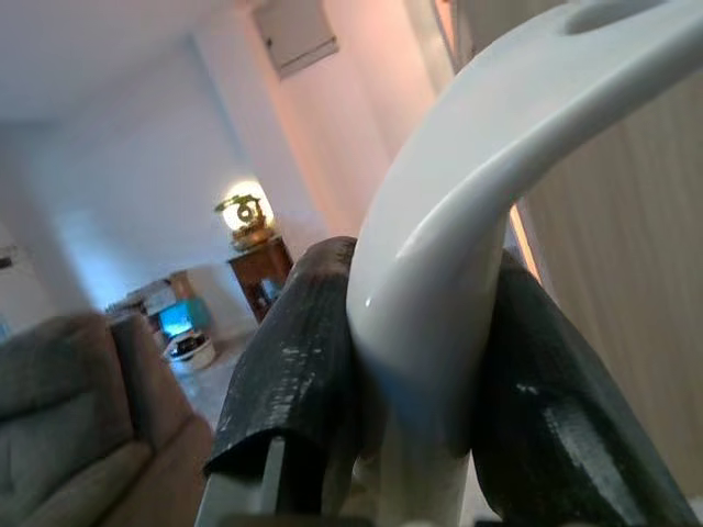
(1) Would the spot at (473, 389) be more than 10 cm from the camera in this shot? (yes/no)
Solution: no
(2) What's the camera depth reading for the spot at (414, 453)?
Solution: 6.8 cm
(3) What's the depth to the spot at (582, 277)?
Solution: 88.8 cm
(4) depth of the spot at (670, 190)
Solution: 80.3 cm
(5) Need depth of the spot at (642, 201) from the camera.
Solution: 81.8 cm
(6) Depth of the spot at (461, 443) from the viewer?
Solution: 6.8 cm
